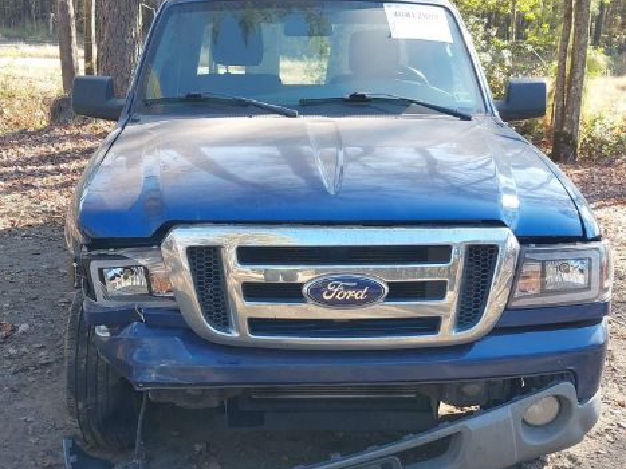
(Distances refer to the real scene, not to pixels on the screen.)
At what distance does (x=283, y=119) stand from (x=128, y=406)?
4.81 feet

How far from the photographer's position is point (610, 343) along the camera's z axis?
16.6ft

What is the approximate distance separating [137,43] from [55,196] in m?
4.43

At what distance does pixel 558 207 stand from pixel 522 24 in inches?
1364

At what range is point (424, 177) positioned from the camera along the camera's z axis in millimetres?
3043

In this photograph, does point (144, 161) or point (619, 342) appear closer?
point (144, 161)

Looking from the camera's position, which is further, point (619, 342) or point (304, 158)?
point (619, 342)

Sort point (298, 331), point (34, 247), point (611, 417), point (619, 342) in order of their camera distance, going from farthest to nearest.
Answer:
1. point (34, 247)
2. point (619, 342)
3. point (611, 417)
4. point (298, 331)

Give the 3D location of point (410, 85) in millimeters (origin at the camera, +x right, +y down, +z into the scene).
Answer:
(502, -766, 4266)

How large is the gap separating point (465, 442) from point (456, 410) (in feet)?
3.08

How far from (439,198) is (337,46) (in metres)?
1.78

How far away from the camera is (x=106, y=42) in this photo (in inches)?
477

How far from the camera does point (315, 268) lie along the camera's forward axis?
9.09 ft

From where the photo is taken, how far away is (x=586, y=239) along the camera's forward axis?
9.76 feet

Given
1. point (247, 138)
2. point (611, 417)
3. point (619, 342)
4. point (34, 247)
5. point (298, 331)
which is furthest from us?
point (34, 247)

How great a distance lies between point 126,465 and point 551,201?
6.05 ft

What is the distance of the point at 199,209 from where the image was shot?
284 centimetres

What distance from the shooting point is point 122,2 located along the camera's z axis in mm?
11962

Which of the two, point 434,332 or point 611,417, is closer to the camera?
point 434,332

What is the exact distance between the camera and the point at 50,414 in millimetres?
3943

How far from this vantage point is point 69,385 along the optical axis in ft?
10.6

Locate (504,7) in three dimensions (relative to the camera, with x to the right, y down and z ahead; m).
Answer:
(4.59, -5.43, 20.00)

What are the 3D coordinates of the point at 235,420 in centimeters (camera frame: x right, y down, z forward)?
(-29, 69, 300)
